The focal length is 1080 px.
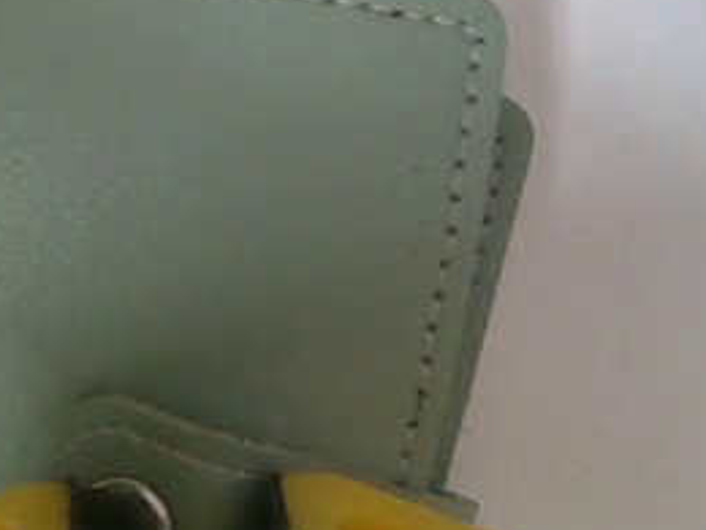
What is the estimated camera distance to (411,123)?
3.86 inches

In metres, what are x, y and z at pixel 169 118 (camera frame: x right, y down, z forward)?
(-0.017, -0.013, 0.095)

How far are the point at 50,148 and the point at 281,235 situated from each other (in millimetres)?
22

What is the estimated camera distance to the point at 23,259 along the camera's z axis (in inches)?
3.78

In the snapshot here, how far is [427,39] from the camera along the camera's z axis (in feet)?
0.322

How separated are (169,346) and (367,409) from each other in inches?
0.73

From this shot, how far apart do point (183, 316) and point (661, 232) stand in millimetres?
49

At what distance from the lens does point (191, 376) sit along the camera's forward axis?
98mm

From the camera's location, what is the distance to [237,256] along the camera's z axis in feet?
0.321

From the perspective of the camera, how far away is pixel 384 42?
0.320ft

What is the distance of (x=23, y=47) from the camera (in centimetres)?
9.4

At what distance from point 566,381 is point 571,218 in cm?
1.7

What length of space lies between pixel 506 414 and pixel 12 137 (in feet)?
0.187

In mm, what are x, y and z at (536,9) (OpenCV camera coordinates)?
(18, -26, 110)

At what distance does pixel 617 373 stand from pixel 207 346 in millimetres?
43

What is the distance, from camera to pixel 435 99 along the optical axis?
3.87 inches

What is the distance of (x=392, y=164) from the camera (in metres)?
0.098

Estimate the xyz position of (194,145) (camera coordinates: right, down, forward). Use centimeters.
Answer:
(-1.4, -1.1, 9.6)
